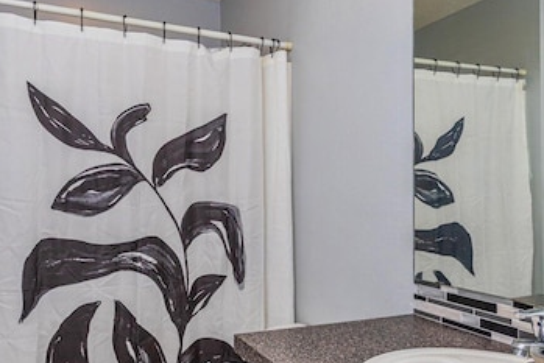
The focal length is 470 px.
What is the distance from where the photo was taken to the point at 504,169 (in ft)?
3.98

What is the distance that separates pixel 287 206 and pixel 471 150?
0.79 metres

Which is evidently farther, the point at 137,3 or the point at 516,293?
the point at 137,3

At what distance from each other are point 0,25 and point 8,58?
11 cm

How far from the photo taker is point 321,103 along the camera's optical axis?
70.9 inches

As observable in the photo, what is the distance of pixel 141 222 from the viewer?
1.70 metres

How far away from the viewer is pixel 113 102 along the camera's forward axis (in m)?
1.68

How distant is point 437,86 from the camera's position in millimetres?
1353

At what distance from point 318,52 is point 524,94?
2.72ft

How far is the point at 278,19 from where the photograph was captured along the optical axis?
2.11m

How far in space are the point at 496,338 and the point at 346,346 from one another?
0.38m

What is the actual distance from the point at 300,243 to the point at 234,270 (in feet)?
0.95

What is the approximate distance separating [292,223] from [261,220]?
132mm

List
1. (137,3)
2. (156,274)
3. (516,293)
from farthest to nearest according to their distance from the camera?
(137,3) > (156,274) > (516,293)

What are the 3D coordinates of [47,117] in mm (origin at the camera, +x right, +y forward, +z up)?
(-783, 1573, 221)

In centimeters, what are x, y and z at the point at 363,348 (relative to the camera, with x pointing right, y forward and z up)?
(21, 107, -38)

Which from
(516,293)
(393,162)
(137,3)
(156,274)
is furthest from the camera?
(137,3)

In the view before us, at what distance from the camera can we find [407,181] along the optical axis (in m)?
1.41

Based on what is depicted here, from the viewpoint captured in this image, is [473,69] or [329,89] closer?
[473,69]

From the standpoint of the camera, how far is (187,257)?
178 centimetres

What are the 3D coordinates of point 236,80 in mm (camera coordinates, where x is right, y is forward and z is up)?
(-152, 1907, 408)

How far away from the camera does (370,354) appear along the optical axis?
3.39ft
